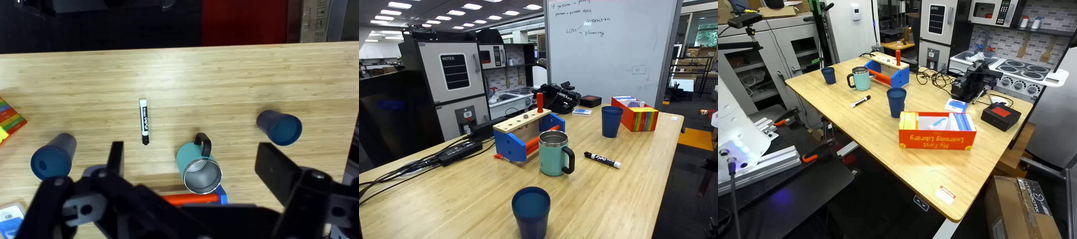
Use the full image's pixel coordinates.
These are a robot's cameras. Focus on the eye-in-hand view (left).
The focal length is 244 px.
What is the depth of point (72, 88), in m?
0.599
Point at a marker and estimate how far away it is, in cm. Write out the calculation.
Location: (144, 122)
Endpoints: (142, 98), (146, 145)
Size in the image = sqrt((146 - 142)**2 + (145 - 98)**2) = 47 px
Actual size ~ 12.6 cm
Distance from the camera = focal length * actual size / size in the image = 244 * 12.6 / 47 = 65.4 cm
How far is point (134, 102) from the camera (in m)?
0.618
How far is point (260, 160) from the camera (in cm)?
15.6
